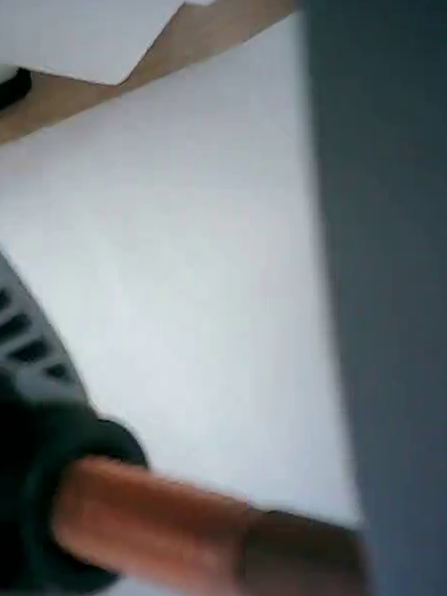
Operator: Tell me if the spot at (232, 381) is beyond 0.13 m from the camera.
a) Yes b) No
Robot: a) Yes
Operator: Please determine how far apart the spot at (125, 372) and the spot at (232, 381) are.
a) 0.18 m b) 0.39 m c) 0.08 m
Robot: c) 0.08 m
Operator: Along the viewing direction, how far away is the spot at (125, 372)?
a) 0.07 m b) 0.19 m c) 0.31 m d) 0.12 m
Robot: c) 0.31 m
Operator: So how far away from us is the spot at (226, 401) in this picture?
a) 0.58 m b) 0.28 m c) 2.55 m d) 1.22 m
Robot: b) 0.28 m
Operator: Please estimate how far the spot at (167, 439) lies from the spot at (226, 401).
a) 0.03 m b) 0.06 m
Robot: b) 0.06 m
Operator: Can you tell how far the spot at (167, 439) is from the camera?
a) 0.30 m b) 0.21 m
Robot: a) 0.30 m
